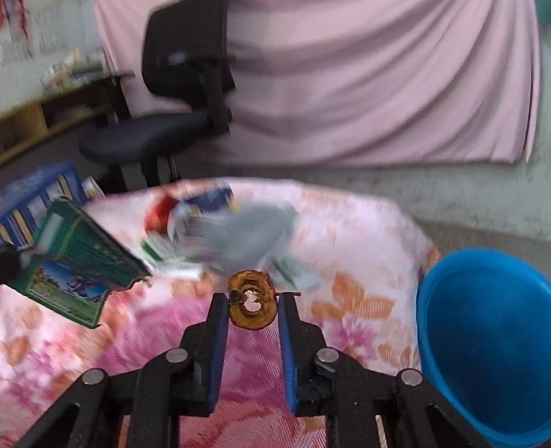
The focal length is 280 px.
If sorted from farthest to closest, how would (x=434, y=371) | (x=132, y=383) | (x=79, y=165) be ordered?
1. (x=79, y=165)
2. (x=434, y=371)
3. (x=132, y=383)

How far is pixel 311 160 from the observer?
1089mm

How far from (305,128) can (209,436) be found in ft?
3.453

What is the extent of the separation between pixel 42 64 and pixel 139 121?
78.1 centimetres

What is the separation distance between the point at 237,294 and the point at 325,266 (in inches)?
5.86

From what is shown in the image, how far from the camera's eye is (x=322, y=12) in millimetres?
777

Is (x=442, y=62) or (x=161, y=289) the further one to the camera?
(x=442, y=62)

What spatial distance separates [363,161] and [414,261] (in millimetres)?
846

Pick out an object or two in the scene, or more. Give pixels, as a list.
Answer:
- blue basin [499,349]
- flat green packet [80,263]

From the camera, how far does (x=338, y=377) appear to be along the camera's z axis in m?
0.068

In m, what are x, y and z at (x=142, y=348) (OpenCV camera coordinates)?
(-0.091, 0.086, 0.161)

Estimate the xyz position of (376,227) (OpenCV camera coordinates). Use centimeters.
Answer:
(11.7, 0.3, 30.4)

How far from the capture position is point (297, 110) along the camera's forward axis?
1.002m

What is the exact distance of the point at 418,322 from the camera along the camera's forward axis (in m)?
0.228

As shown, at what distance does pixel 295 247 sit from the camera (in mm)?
289

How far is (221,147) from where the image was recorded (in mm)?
1153

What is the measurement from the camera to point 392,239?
28.6cm

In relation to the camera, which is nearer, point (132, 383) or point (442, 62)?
point (132, 383)
